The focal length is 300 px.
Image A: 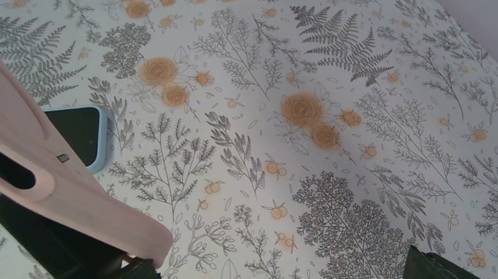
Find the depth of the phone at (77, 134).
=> Close to 30.2 cm.
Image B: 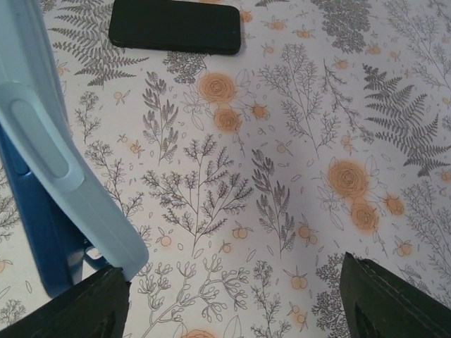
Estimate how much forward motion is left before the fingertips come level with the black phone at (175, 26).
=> 31.2 cm from the fingertips.
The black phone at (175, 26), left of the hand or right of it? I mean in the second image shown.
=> Easy: left.
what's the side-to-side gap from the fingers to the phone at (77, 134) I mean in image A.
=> Roughly 21.5 cm left for the phone at (77, 134).
